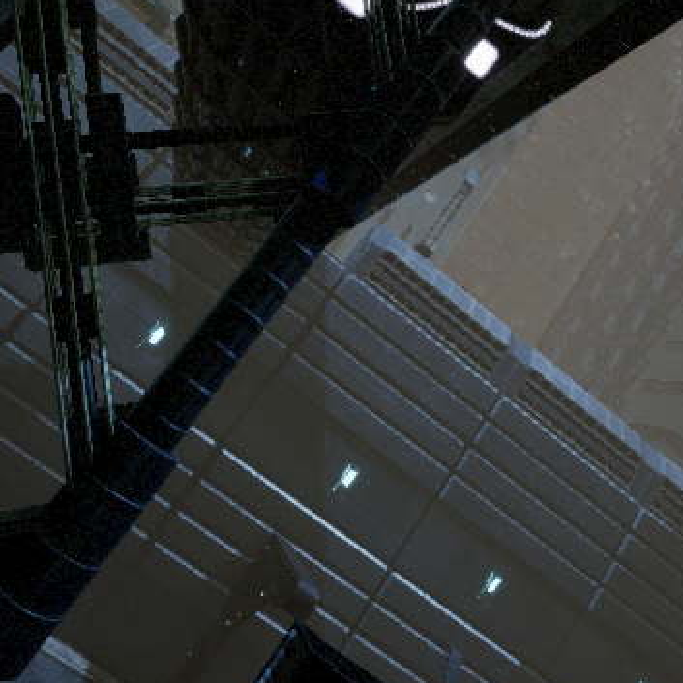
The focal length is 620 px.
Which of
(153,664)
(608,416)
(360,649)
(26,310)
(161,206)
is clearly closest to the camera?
(161,206)

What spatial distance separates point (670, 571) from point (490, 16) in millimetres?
21182

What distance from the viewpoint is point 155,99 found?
16673 mm

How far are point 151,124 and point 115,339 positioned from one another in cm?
587

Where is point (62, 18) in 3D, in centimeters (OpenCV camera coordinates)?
(-155, -179, 323)

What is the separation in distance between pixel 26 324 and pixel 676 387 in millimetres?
35026

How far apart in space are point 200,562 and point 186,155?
1050cm

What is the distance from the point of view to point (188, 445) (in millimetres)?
16494

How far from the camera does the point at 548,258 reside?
6283cm

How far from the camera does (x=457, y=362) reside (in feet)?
61.2

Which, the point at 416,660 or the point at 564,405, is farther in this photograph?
the point at 564,405

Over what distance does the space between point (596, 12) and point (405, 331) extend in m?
12.7

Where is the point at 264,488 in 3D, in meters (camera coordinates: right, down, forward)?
(-2.11, 3.87, 17.04)

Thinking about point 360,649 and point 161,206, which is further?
point 360,649

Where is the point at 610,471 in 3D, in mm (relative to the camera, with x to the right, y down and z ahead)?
(8599, 4051, 20605)

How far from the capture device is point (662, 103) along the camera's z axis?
68883 millimetres

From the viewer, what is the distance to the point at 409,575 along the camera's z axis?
1862cm

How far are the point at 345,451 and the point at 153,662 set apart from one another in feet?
23.5

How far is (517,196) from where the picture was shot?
6243cm

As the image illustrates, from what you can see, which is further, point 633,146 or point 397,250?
point 633,146

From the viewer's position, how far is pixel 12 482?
15332 mm

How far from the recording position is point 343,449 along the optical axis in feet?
58.7

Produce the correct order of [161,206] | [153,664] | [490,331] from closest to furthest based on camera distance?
[161,206] < [153,664] < [490,331]
